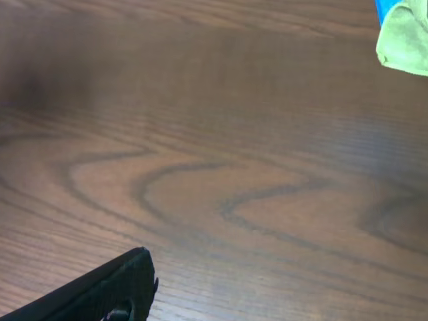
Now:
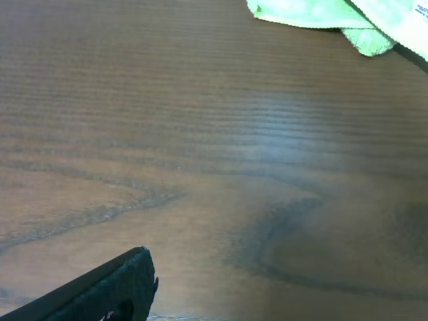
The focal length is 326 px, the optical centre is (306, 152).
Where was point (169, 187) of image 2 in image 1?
[323, 178]
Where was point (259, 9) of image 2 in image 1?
[386, 59]
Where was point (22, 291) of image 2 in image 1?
[251, 222]
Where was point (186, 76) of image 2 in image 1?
[334, 106]
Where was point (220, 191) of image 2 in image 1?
[353, 184]
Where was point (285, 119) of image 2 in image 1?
[397, 142]
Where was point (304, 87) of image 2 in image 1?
[412, 119]
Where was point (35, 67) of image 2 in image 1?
[247, 95]
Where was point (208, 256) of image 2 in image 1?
[345, 221]
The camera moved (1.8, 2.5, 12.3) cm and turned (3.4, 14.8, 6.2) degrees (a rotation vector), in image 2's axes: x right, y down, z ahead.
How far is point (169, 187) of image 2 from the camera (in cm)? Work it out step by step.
Same point in image 1: (323, 178)
Lens distortion: small
Without the rotation = (323, 178) rotated by (-3.4, -14.8, -6.2) degrees = (242, 201)
Disparity in x = 242 - 169 = 73 px
Pixels from centre = 242 - 306 = -64 px
Depth = (focal length * move right - pixels from centre * move ahead) / disparity = (326 * 1.8 - (-64) * 12.3) / 73 = (586.8 - (-787.2)) / 73 = 1374 / 73 = 18.8 cm
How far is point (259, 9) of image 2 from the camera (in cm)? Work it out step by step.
Same point in image 1: (386, 59)
Lens distortion: small
Without the rotation = (386, 59) rotated by (-3.4, -14.8, -6.2) degrees = (291, 78)
Disparity in y = 78 - 9 = 69 px
Pixels from centre = 78 - 152 = -74 px
Depth = (focal length * move down - pixels from centre * move ahead) / disparity = (326 * 2.5 - (-74) * 12.3) / 69 = (815 - (-910.2)) / 69 = 1725.2 / 69 = 25.0 cm
